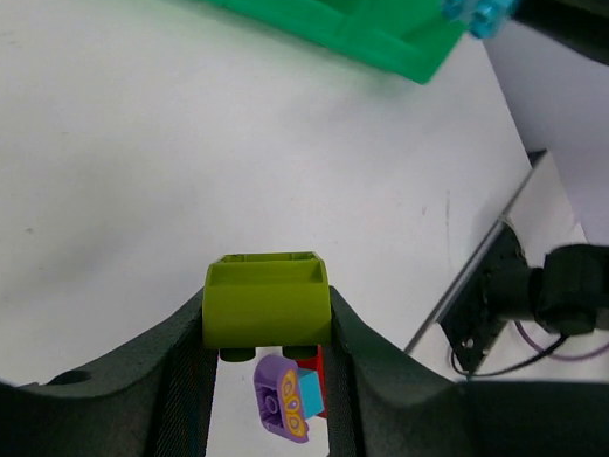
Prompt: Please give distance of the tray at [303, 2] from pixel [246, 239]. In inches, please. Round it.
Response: Approximately 8 in.

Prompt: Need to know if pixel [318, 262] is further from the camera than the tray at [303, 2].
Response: no

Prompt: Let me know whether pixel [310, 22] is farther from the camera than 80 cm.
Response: no

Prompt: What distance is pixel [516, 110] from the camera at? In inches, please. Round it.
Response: It's roughly 28 in from the lens.

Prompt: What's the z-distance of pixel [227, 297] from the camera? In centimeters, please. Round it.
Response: I'd estimate 11 cm.

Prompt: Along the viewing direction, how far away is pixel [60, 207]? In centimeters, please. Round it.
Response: Approximately 27 cm.

